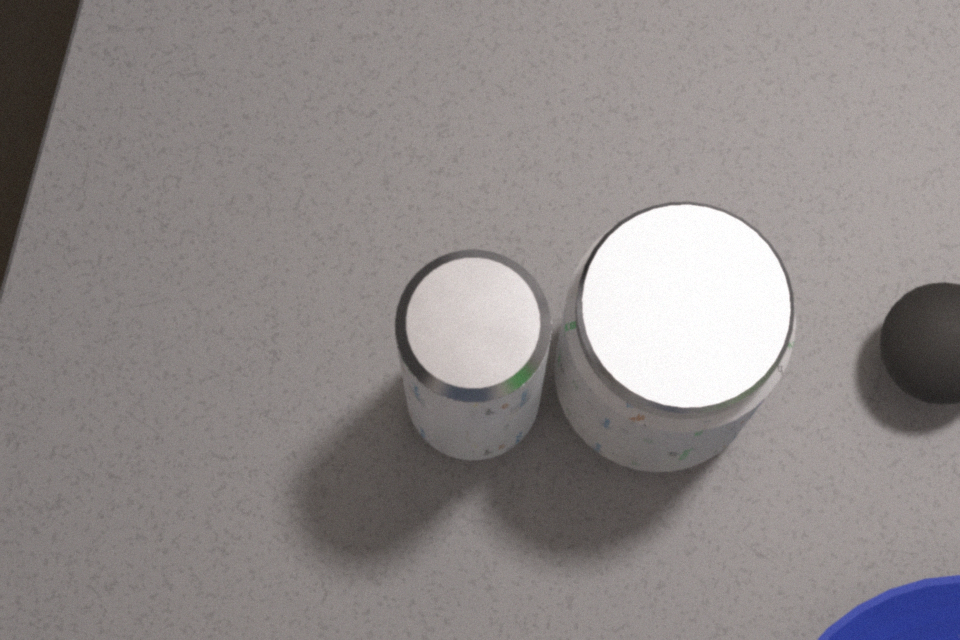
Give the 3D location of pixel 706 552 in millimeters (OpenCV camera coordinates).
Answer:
(89, 92, 792)

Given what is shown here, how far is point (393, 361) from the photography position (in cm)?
80.9

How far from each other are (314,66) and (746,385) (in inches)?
10.02

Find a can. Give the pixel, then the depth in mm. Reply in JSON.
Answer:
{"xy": [473, 352], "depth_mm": 673}

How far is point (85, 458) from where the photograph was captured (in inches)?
31.48

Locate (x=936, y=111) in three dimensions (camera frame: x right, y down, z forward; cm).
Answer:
(18.9, -8.6, 83.3)

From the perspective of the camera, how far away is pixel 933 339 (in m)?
0.76

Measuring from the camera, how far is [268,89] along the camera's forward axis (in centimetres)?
83.4

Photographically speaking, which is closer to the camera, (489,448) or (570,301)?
(570,301)

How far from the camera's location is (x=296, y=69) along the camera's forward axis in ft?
2.74

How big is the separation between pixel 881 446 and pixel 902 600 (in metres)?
0.07

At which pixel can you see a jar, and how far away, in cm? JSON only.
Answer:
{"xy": [673, 335], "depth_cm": 68.9}

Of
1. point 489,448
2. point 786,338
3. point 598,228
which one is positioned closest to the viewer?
point 786,338

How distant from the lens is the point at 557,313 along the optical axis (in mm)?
813

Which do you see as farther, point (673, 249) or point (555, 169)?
point (555, 169)

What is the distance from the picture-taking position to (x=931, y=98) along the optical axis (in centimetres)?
83.4

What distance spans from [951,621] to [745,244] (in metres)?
0.18

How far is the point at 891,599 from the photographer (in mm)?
764

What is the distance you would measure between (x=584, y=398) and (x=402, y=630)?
128 millimetres
